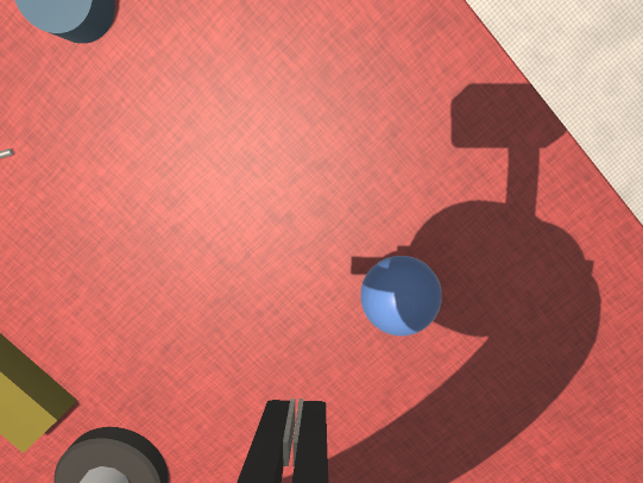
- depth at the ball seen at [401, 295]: 0.316 m
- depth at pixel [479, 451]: 0.397 m
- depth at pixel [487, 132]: 0.350 m
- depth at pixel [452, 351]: 0.381 m
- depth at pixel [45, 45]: 0.348 m
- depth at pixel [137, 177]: 0.363 m
